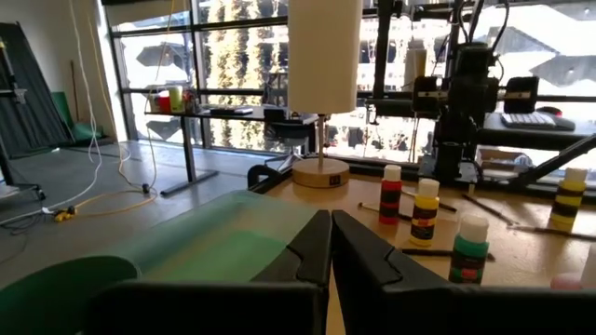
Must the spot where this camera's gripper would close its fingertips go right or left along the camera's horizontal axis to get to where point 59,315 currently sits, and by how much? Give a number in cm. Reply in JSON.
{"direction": "left", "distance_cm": 17.8}

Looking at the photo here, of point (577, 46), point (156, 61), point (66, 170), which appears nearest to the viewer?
point (577, 46)

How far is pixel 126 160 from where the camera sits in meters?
3.861

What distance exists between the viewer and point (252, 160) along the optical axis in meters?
3.897

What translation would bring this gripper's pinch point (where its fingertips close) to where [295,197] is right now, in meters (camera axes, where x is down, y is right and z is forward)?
(0.038, -0.021, 0.528)

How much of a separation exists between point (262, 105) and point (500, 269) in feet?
7.097

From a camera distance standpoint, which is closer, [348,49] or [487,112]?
[487,112]

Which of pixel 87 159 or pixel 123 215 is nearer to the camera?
pixel 123 215

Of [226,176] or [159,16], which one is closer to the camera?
[226,176]

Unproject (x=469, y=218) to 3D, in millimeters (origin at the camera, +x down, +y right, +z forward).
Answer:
(52, 185, 327)

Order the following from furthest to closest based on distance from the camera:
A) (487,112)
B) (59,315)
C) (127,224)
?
(127,224), (487,112), (59,315)

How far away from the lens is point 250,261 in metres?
0.422

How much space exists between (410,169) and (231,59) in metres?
3.583

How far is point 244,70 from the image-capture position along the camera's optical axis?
3.824m

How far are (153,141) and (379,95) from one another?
4154 mm

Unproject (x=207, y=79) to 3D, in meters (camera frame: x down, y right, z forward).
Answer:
(-1.232, -1.267, 4.068)

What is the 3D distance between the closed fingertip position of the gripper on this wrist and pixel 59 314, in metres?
0.219

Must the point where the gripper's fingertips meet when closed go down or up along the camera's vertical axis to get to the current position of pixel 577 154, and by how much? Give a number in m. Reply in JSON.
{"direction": "up", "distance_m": 0.052}

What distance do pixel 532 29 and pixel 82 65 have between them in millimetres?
5387

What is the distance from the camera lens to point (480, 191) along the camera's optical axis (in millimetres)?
668

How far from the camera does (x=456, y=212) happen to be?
565 mm

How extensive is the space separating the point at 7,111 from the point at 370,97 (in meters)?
4.629

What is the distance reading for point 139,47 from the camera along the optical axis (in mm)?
4261

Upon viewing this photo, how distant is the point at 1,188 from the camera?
99.50 inches

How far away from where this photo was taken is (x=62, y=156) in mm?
3987

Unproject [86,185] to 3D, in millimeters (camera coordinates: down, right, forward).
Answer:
(152, -2149, 2989)

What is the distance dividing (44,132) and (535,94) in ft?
17.580
